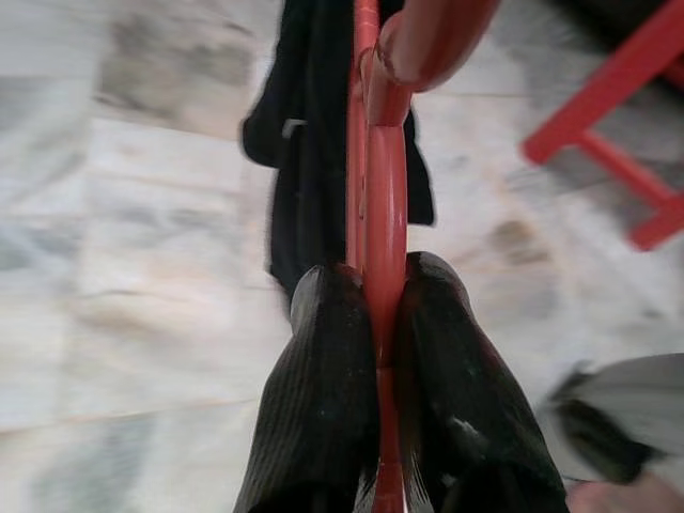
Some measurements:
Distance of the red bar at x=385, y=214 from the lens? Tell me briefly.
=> The range from the camera to the red bar at x=385, y=214 is 79 millimeters.
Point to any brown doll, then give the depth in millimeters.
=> I'd need a view that shows the brown doll, and this one doesn't.
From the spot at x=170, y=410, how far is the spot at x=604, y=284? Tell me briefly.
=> The 3D distance between the spot at x=170, y=410 and the spot at x=604, y=284 comes to 832 millimeters.
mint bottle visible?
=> Nope.
